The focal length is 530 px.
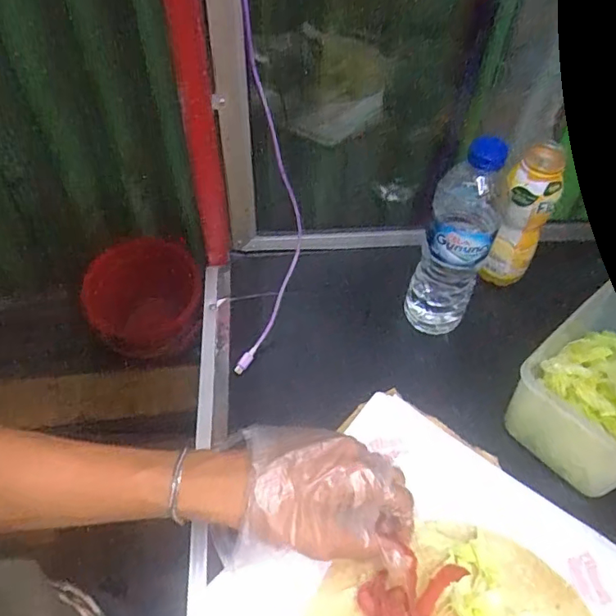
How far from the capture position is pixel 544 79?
0.674 m

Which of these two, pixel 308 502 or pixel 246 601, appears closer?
pixel 308 502

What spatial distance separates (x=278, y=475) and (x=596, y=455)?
27.6cm

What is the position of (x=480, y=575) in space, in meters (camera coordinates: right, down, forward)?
(0.142, 0.220, 0.437)

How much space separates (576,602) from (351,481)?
22.6 cm

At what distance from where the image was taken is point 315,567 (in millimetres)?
437

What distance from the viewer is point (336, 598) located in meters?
0.426

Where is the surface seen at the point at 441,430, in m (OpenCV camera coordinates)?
(0.134, 0.124, 0.537)

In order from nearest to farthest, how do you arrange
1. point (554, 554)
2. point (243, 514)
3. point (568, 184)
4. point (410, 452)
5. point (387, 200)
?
1. point (243, 514)
2. point (554, 554)
3. point (410, 452)
4. point (568, 184)
5. point (387, 200)

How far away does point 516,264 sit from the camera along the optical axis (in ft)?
2.073

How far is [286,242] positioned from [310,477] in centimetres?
35.5

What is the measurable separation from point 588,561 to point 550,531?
3.5 cm

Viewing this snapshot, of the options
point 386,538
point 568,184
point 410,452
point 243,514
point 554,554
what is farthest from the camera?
point 568,184

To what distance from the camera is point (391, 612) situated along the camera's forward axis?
404 millimetres

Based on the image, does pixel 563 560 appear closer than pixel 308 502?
No

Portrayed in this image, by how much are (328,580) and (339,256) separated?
0.373m

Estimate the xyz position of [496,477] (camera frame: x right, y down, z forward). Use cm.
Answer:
(18.0, 16.2, 50.7)

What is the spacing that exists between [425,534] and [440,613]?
0.207 feet

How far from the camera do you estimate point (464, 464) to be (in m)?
0.512

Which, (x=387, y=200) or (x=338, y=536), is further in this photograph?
(x=387, y=200)

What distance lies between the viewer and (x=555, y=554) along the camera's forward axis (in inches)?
17.95

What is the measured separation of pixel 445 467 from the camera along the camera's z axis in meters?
0.509

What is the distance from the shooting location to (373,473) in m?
0.383
